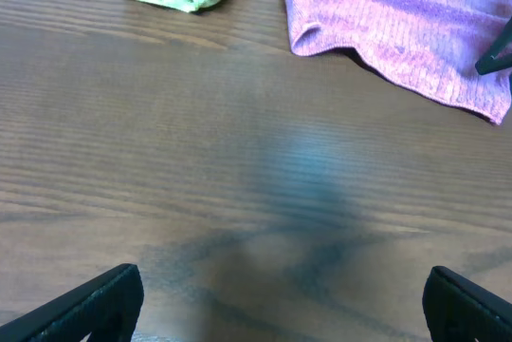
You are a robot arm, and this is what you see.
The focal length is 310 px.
Q1. Find the gripper displacement, left-right and up-down in the camera view, that aligns it with the mauve cloth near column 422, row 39.
[A] left by 15.6 cm, up by 5.4 cm
[B] left by 15.6 cm, down by 5.4 cm
[C] right by 15.6 cm, up by 5.4 cm
[D] right by 15.6 cm, down by 5.4 cm
A1. C

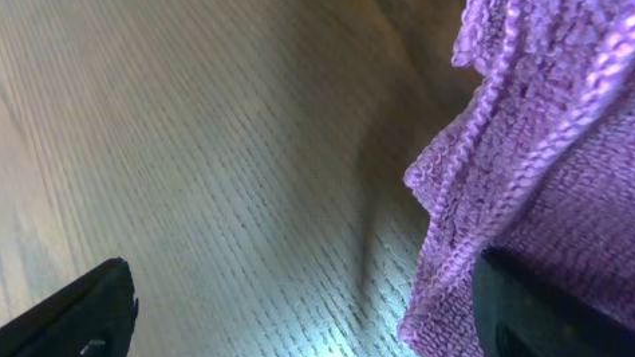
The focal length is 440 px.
Q2. Find the gripper displacement, left-right and up-down in the camera view, that aligns it with the mauve cloth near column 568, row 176.
[A] right by 5.8 cm, up by 2.4 cm
[B] left by 5.8 cm, up by 2.4 cm
[C] right by 5.8 cm, down by 2.4 cm
[D] left by 5.8 cm, down by 2.4 cm
A2. A

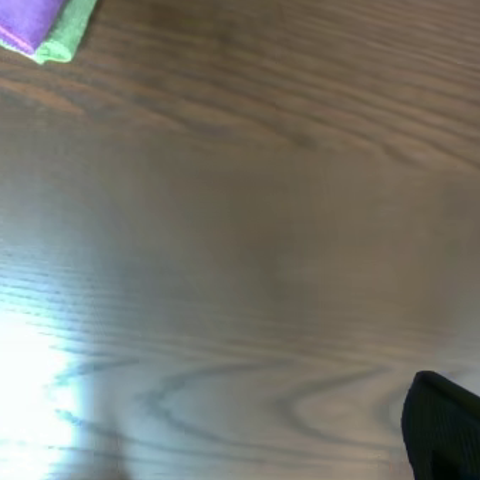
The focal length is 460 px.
Q3. Find the gripper displacement, left-right and up-down in the camera view, that aligns it with the mauve cloth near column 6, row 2.
[A] right by 10.3 cm, up by 7.4 cm
[B] right by 10.3 cm, down by 7.4 cm
[C] left by 10.3 cm, up by 7.4 cm
[D] left by 10.3 cm, down by 7.4 cm
A3. C

